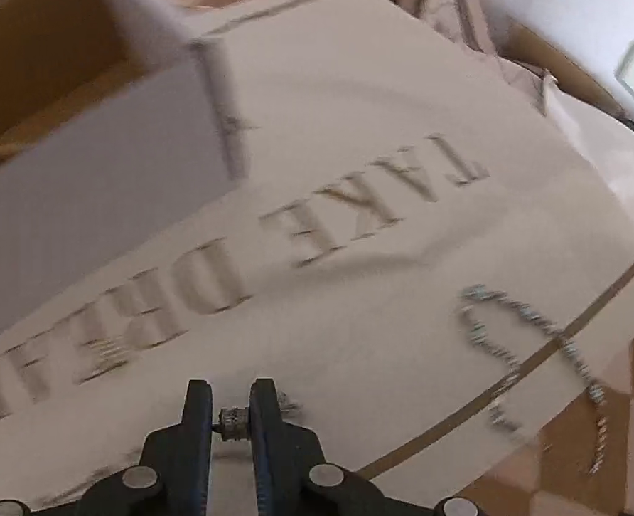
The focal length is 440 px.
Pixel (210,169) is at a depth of 15 cm.
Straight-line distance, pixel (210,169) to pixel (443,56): 15 cm.
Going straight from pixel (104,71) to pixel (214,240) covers 13 cm.
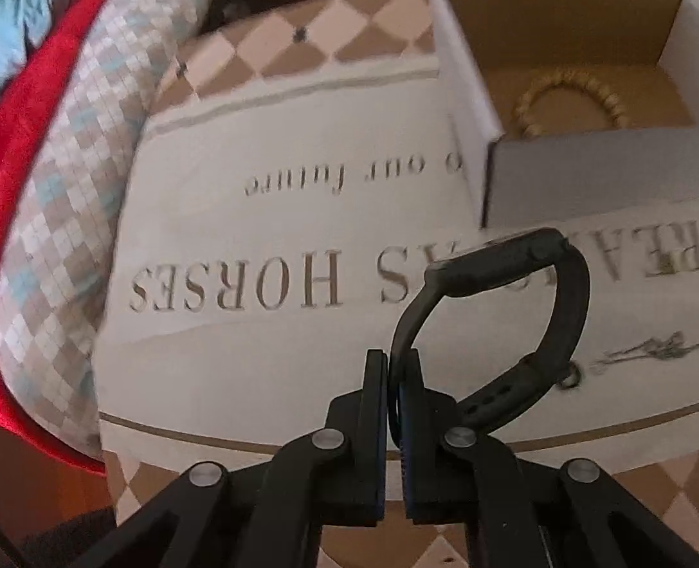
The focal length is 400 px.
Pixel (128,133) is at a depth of 34 cm.
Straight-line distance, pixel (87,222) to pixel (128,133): 11 cm.
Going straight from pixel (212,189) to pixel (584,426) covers 25 cm.
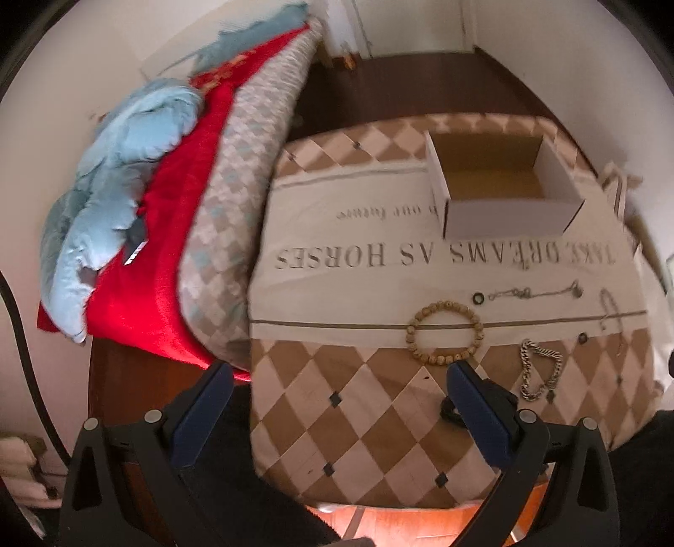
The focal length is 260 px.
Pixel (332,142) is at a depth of 41 cm.
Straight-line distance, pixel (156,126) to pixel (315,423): 73 cm.
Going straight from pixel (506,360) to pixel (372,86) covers 166 cm.
